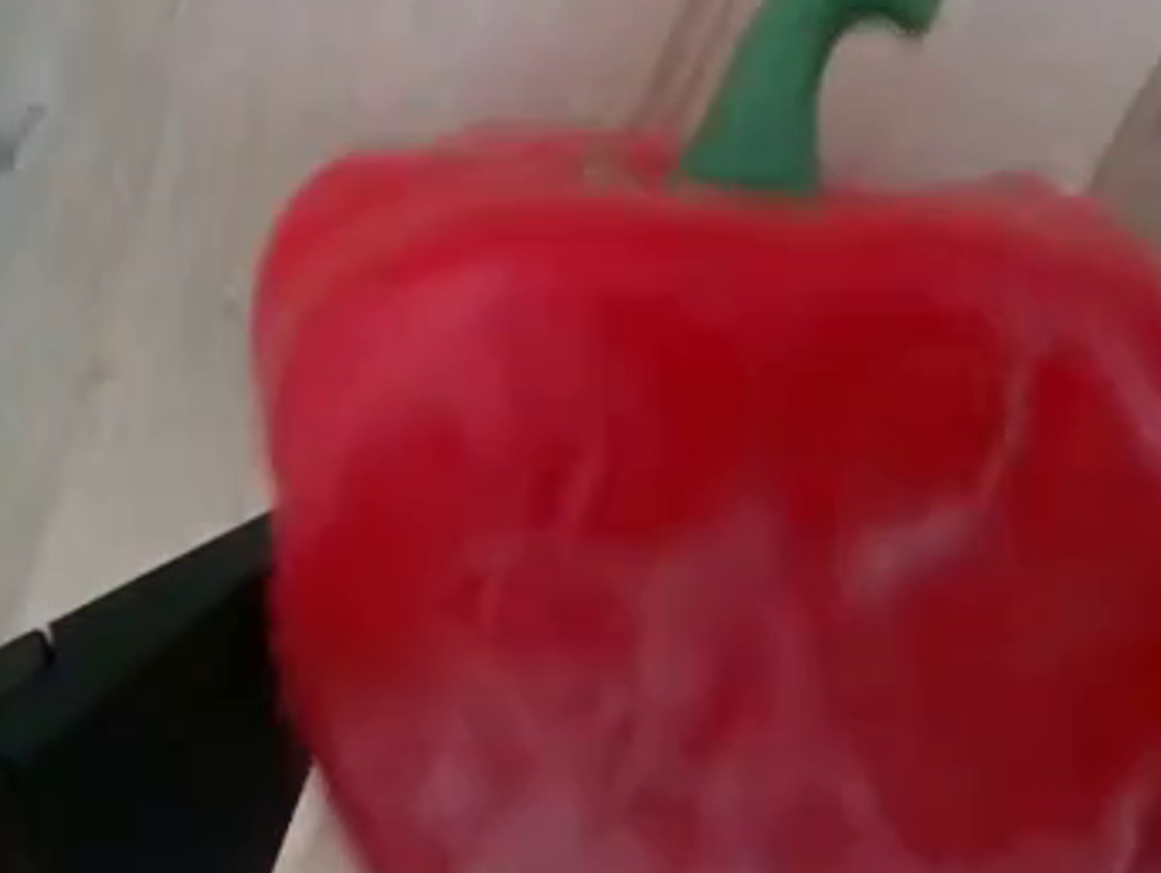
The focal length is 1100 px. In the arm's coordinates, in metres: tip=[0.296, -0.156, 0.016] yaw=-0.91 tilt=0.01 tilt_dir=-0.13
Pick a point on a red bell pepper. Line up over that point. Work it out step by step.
Red bell pepper: at (762, 490)
Spot straight below the gripper: (734, 523)
Gap right in the image ≈ -0.003 m
Gap up in the image ≈ 0.021 m
Image right, in the arm's axes = (cos(yaw), sin(yaw)) = (cos(-0.91), sin(-0.91)) = (0.614, -0.790)
Image up, in the arm's axes = (-sin(yaw), cos(yaw)) = (0.790, 0.614)
Move = gap right × image right + gap up × image up = -0.003 × (0.614, -0.790) + 0.021 × (0.790, 0.614) = (0.015, 0.015) m
Goal = tip + move = (0.296, -0.156) + (0.015, 0.015) = (0.311, -0.141) m
Length of the move = √(0.015² + 0.015²) = 0.021 m
Lined up before the move (within 0.02 m)? 0.021 ≥ 0.02, so no
